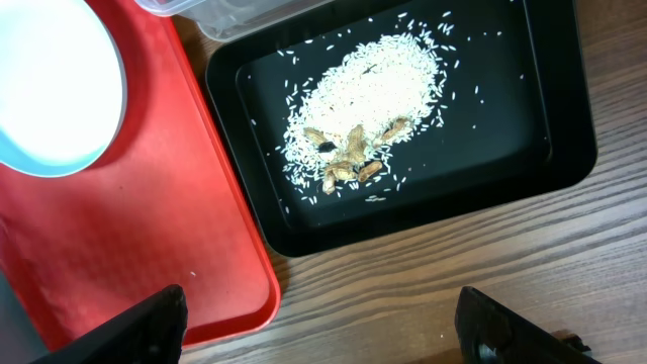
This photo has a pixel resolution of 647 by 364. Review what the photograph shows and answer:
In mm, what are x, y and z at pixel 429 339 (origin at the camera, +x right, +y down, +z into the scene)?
(112, 163, 337)

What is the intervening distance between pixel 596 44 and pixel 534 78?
0.168 feet

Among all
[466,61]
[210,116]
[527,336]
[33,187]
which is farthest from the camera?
[33,187]

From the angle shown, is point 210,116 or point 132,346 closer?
point 132,346

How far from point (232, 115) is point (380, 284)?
21.6cm

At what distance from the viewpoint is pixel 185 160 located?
32.1cm

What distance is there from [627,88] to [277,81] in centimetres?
28.9

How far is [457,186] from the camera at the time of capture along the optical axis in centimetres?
29.6

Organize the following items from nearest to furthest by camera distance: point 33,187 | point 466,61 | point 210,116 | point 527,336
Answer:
point 527,336 < point 466,61 < point 210,116 < point 33,187

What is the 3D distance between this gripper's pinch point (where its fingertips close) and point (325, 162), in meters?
0.212

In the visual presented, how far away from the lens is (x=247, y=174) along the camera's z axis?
0.289 metres

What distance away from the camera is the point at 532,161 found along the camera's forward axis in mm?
284

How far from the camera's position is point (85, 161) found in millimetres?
318

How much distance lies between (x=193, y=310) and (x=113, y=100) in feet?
0.764

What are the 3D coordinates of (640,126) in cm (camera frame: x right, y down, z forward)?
(26.5, -4.5, 26.9)

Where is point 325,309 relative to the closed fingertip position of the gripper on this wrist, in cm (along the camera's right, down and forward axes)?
(0.5, 10.0, 24.8)

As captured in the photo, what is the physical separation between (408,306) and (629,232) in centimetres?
20.7

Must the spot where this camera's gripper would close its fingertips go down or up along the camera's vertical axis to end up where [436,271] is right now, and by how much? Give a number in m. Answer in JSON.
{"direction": "down", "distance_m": 0.053}

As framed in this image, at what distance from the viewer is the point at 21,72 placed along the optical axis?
1.039 feet

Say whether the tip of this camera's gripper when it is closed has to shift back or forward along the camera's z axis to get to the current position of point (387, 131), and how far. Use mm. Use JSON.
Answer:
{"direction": "forward", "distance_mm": 192}

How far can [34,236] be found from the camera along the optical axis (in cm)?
36.2

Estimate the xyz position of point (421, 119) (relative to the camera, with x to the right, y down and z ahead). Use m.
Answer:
(0.087, -0.053, 0.284)

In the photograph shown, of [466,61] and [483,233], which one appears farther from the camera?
[483,233]

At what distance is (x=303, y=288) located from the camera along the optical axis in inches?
13.39

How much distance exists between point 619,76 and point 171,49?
14.98 inches

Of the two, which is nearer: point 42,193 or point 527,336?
point 527,336

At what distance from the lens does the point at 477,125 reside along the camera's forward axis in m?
0.282
